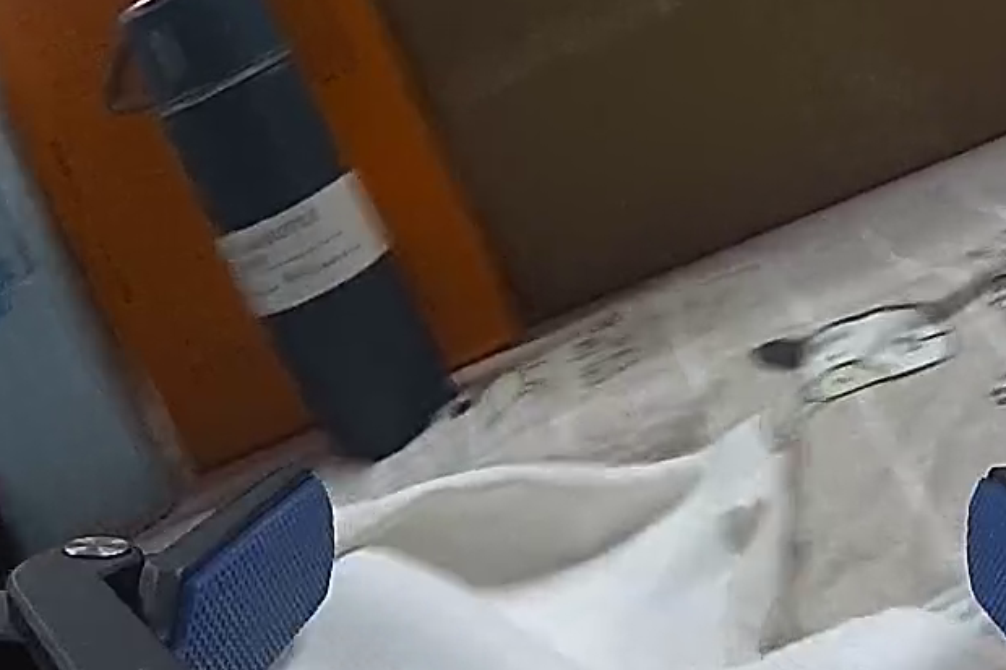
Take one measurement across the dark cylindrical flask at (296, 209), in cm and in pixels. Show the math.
Physical size ~ 6.8 cm
Opposite edges: (218, 250), (357, 179)
Size in the image = sqrt((357 - 218)**2 + (250 - 179)**2) = 156 px
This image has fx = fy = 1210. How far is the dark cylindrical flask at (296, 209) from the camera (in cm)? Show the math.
Depth = focal length * physical size / size in the image = 1210 * 6.8 / 156 = 52.7 cm
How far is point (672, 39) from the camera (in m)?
0.57
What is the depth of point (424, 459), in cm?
47.3
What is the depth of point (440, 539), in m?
0.35
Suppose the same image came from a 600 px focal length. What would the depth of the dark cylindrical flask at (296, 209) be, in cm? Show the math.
Depth = focal length * physical size / size in the image = 600 * 6.8 / 156 = 26.2 cm
